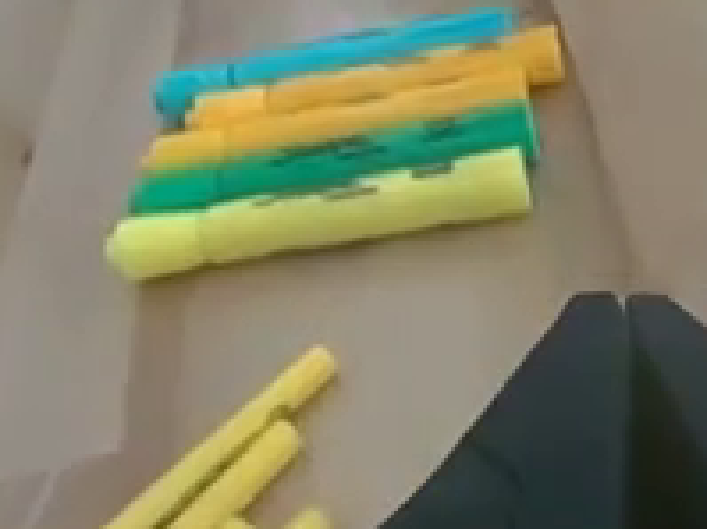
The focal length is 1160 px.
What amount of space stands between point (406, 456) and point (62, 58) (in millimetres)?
244

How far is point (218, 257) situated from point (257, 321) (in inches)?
0.98

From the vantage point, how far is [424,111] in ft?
1.11

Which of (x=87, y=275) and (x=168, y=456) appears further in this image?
(x=87, y=275)

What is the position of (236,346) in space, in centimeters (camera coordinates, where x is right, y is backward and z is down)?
(-3.0, -31.6, 2.1)

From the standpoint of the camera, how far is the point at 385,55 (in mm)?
366

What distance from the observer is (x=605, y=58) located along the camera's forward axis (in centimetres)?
36.2

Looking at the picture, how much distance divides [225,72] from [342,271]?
0.304 ft

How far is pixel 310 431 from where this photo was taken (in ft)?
0.95

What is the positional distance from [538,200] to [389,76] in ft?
0.21

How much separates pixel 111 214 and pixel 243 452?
0.12m

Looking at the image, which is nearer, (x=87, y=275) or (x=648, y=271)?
(x=648, y=271)

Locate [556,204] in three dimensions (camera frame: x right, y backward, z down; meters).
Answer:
(0.058, -0.320, -0.017)

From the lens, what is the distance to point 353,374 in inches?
11.72

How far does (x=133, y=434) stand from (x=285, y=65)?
0.13 metres

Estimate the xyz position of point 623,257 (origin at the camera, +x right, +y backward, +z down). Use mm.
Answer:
(72, -301, -2)

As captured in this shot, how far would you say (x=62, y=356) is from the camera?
332 mm

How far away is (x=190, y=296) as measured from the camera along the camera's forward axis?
13.18 inches

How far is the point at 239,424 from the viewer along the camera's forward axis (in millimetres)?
286

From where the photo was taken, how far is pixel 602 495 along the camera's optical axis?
0.07 metres
